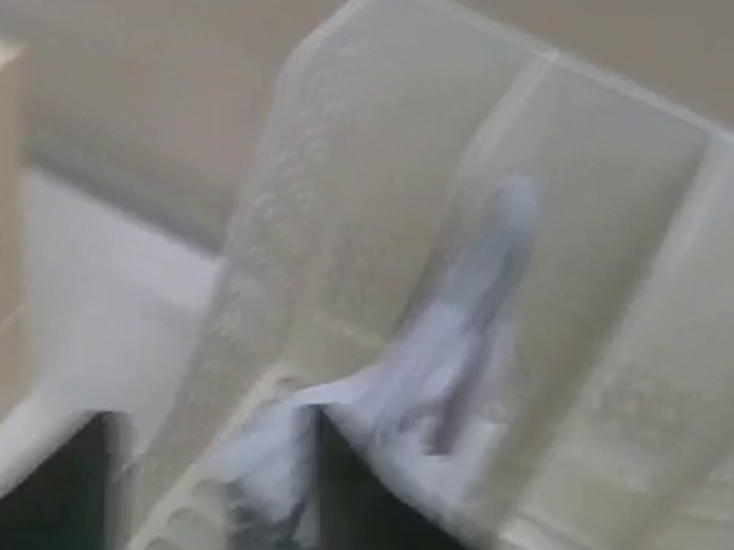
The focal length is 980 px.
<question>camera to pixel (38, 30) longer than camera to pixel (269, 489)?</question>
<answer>yes</answer>
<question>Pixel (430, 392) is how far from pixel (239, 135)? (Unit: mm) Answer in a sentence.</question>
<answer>The actual distance between pixel (239, 135) and pixel (430, 392) is close to 374 mm.</answer>
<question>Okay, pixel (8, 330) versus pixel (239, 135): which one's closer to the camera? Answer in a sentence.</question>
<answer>Of pixel (8, 330) and pixel (239, 135), the camera is closer to pixel (8, 330).</answer>
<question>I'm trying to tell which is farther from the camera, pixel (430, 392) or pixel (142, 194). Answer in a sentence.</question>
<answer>Of pixel (430, 392) and pixel (142, 194), the one sitting further away is pixel (142, 194).</answer>
